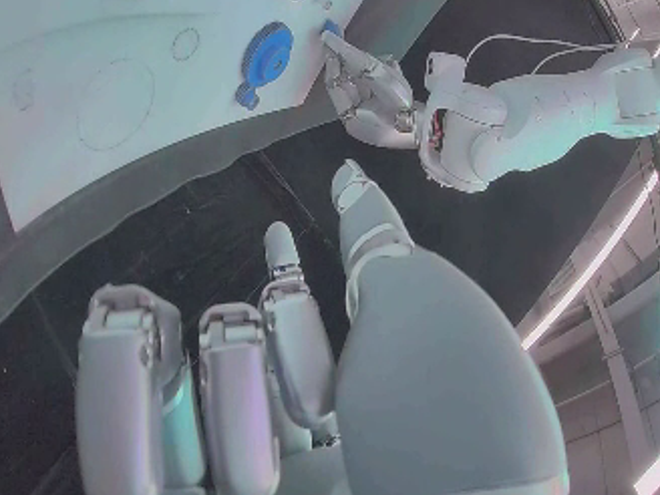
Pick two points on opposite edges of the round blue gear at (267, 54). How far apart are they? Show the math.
Physical span ≈ 5.9 cm
Edge pixels: (249, 85), (284, 27)
Span in pixels = √((284 - 249)² + (85 - 27)²) = 68 px
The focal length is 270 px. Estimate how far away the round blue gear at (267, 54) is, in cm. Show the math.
Depth = focal length · physical span / span in pixels = 270 · 5.9 / 68 = 23.4 cm
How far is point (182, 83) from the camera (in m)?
0.173
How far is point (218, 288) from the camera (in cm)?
71.2
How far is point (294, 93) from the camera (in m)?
0.356
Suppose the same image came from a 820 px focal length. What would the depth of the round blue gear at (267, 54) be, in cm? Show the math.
Depth = focal length · physical span / span in pixels = 820 · 5.9 / 68 = 71.1 cm
